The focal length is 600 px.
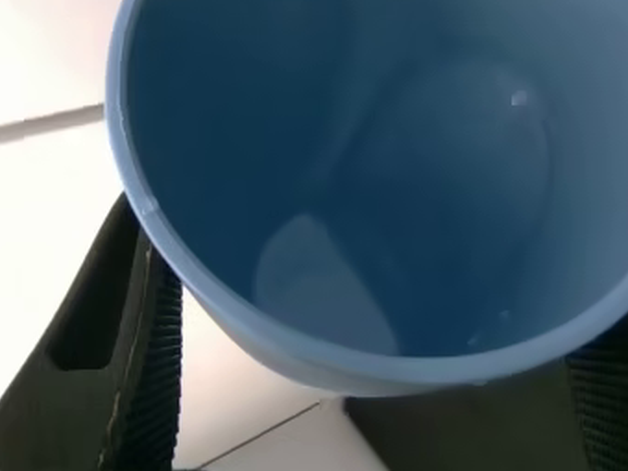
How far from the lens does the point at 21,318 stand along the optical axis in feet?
1.128

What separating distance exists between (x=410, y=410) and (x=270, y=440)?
17.3cm

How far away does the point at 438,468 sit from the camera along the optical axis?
18.49 inches

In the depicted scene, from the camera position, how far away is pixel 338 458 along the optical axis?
1.899 feet

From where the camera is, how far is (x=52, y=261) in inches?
12.93

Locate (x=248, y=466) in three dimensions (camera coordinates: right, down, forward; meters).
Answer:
(-0.062, 0.217, 0.568)

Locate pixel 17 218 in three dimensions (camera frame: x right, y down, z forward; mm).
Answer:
(-152, -9, 302)

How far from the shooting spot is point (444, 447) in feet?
1.478

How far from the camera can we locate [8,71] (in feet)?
0.841

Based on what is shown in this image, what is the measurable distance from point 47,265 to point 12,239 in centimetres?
2.7

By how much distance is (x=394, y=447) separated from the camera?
0.529 m

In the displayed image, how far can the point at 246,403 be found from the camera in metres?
0.528

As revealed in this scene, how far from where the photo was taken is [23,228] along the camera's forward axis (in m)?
0.307

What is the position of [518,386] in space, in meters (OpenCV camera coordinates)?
(0.120, 0.089, 0.354)
